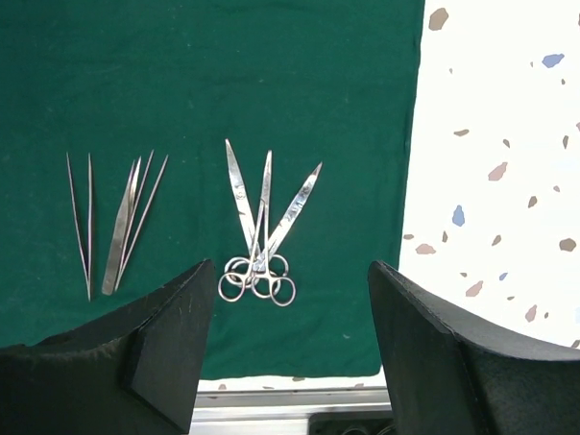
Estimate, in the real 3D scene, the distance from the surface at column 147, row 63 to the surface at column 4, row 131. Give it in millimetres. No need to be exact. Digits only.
127
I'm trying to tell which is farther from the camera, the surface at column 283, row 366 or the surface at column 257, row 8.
surface at column 283, row 366
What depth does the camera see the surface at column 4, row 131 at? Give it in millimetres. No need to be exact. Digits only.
303
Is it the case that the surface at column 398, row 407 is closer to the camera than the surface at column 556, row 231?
yep
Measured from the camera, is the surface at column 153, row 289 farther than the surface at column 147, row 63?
yep
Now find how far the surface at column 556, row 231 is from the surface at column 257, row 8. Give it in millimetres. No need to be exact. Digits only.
347
